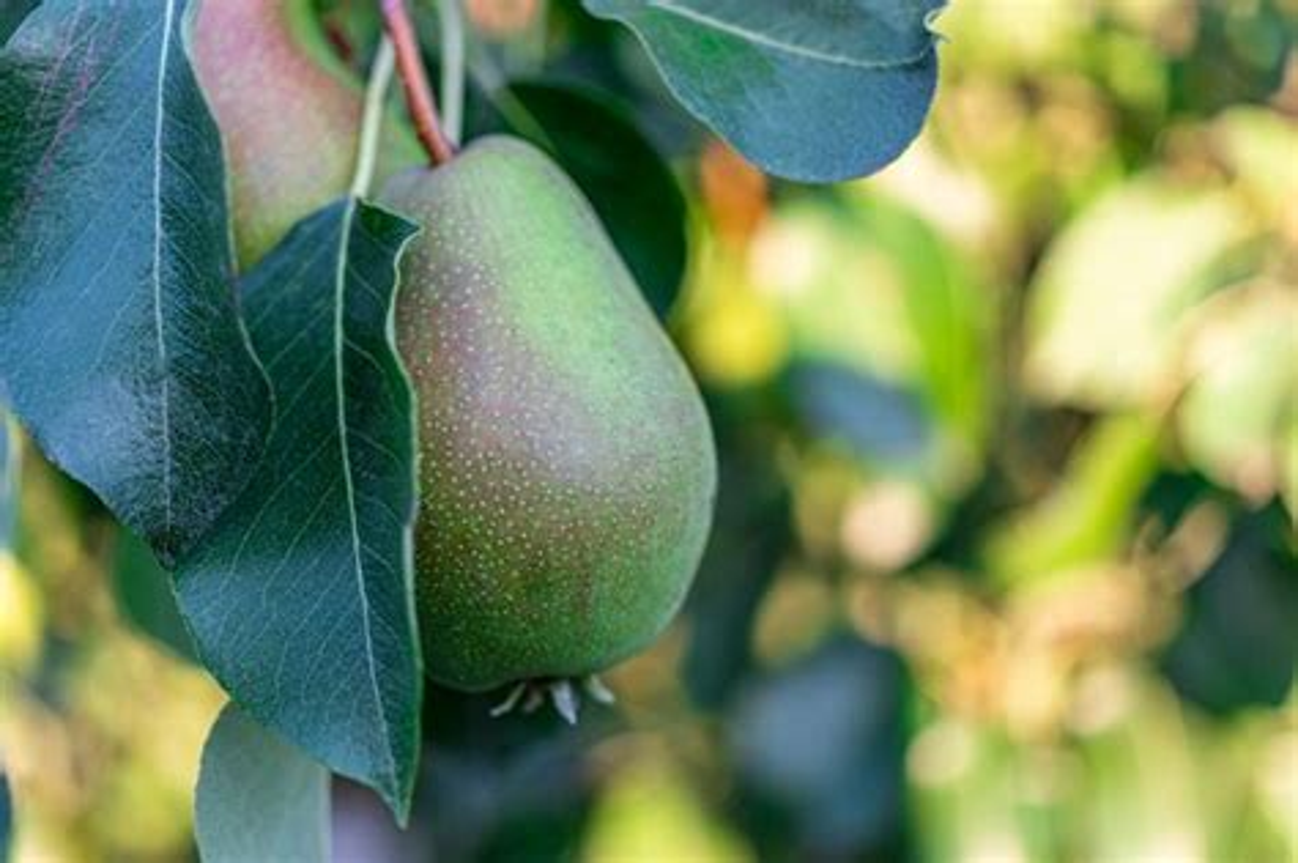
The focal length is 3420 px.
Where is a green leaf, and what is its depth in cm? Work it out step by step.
Position in the image: (321, 513)
Edge pixels: (321, 760), (332, 206)
Size in pixels = √((332 − 321)² + (760 − 206)²) = 554 px
Actual size ≈ 8.1 cm
Depth = focal length × actual size ÷ size in pixels = 3420 × 8.1 ÷ 554 = 50.0 cm
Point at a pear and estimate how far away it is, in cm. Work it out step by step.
Position in the image: (543, 428)
Edge pixels: (499, 138), (570, 691)
Size in pixels = √((570 − 499)² + (691 − 138)²) = 558 px
Actual size ≈ 8.7 cm
Depth = focal length × actual size ÷ size in pixels = 3420 × 8.7 ÷ 558 = 53.3 cm
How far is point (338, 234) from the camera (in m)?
0.527
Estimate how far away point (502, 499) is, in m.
0.522
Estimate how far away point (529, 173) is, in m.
0.560
